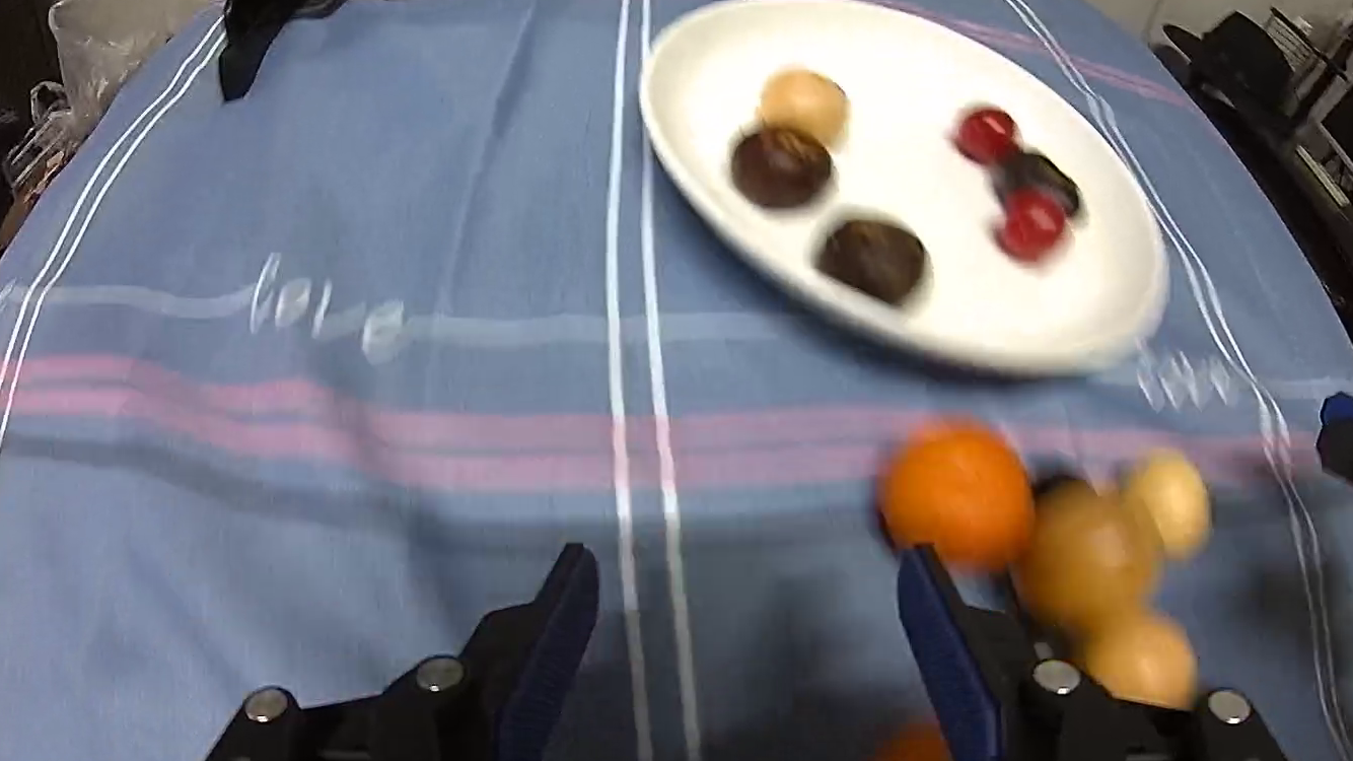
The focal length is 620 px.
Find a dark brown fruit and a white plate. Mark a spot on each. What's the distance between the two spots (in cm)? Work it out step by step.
Dark brown fruit: at (782, 168), depth ≈ 22.4 cm
White plate: at (1075, 309), depth ≈ 24.5 cm
Offset in the image plane ≈ 14.0 cm
Depth offset = 24.5 - 22.4 = 2.1 cm
Straight-line distance = √(offset in the image plane² + depth offset²) = √(14.0² + 2.1²) = 14.2 cm
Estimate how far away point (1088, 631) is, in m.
0.153
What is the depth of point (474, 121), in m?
0.240
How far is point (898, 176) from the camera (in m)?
0.272
